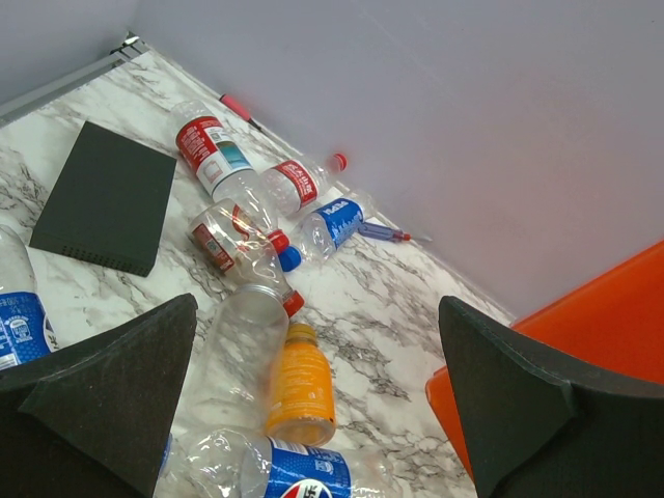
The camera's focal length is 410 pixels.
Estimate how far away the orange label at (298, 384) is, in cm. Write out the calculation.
Physical span ~ 5.3 cm
Edge pixels: (275, 386), (331, 383)
Apparent span = sqrt((331 - 275)**2 + (386 - 383)**2) = 56 px
Depth = focal length * physical span / apparent span = 410 * 5.3 / 56 = 38.8 cm
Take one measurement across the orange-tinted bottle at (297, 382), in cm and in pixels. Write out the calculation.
Physical span ~ 5.4 cm
Edge pixels: (276, 378), (332, 390)
Apparent span = sqrt((332 - 276)**2 + (390 - 378)**2) = 57 px
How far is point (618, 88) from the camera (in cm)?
58.4
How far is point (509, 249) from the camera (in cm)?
79.0
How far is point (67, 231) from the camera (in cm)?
35.1
